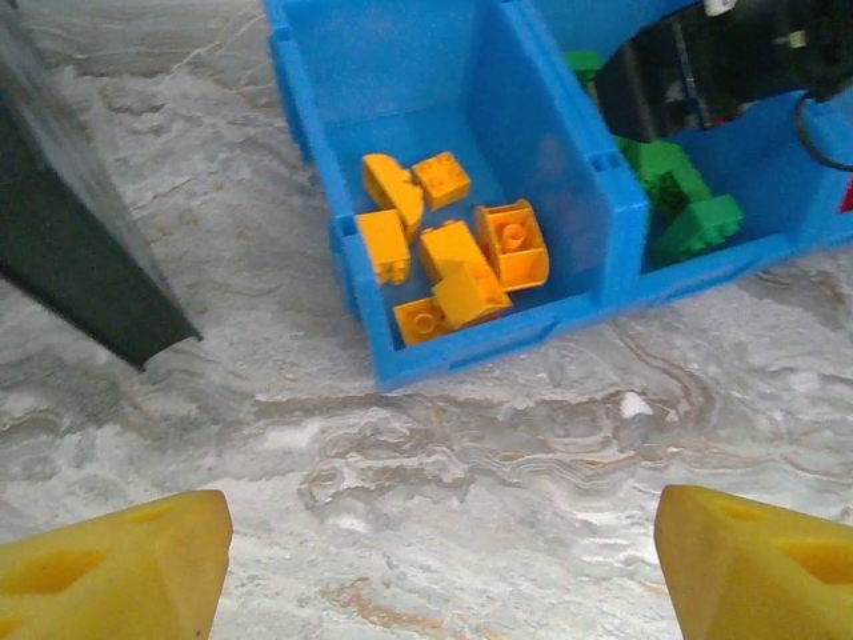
measured fingertip distance to the blue bin at (409,80) ... 37 cm
